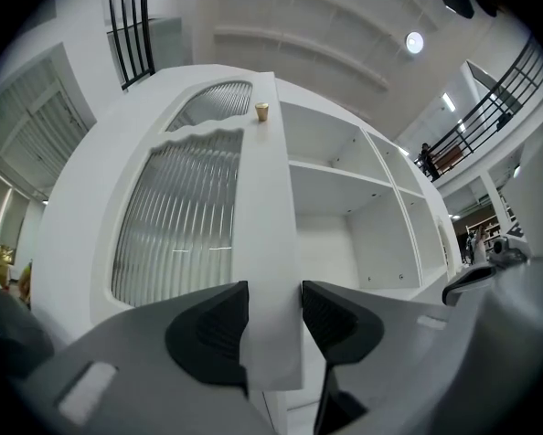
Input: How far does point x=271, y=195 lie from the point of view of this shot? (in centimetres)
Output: 12.6 centimetres
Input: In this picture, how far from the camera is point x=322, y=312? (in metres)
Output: 0.065 metres
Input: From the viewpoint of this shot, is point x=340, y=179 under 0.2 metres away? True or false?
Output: false
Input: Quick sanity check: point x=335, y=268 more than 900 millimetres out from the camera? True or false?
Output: false
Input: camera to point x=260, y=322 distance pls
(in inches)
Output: 3.6 inches
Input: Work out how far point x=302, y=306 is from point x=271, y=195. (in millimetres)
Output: 98 millimetres
